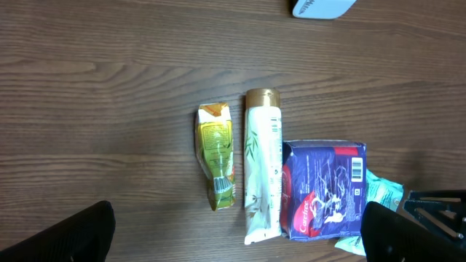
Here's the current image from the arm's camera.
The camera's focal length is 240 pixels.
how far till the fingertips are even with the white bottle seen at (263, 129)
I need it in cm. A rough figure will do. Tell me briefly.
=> Around 21 cm forward.
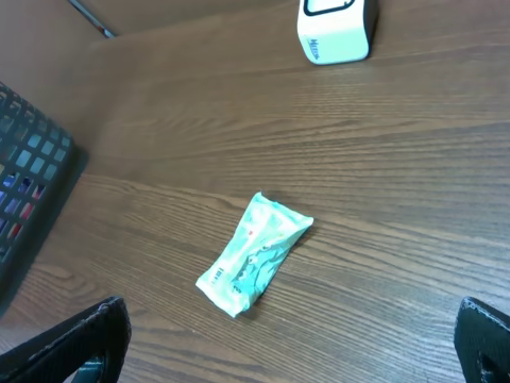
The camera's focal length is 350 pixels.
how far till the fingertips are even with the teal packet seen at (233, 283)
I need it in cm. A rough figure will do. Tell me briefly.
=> Around 20 cm forward.
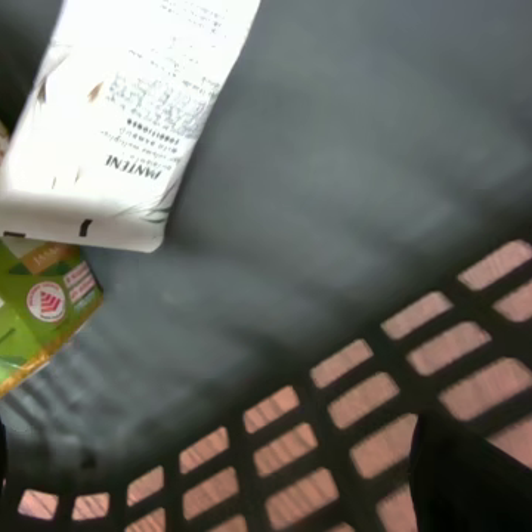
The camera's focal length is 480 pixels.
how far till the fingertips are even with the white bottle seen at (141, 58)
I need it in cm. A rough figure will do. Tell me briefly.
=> Around 9 cm forward.
